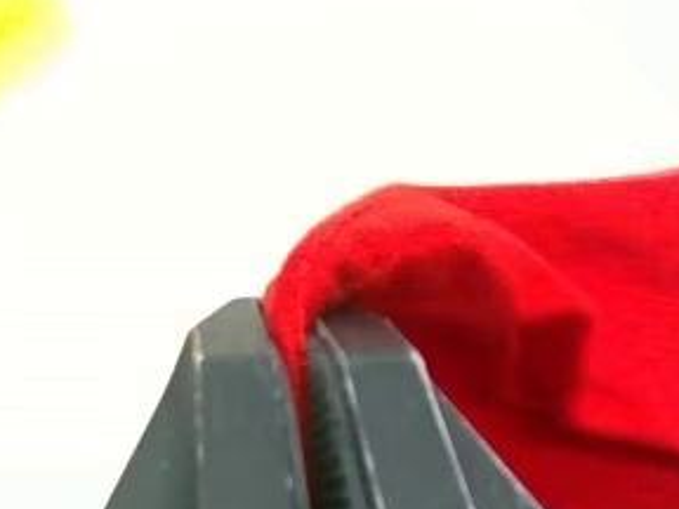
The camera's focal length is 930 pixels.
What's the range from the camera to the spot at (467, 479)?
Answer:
2.7 inches
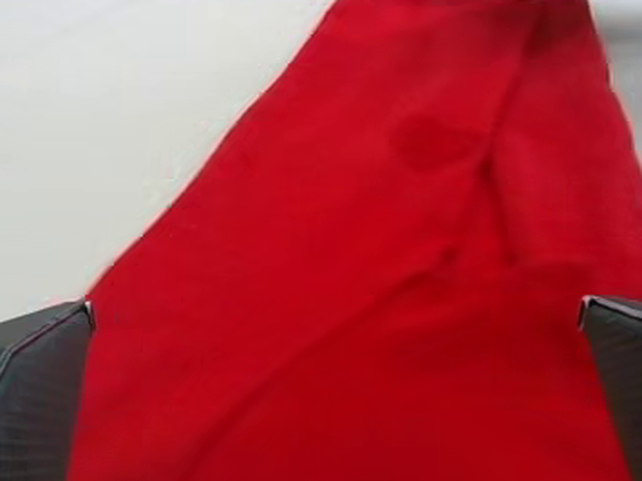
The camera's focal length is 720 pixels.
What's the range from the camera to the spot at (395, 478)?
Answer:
6.1 inches
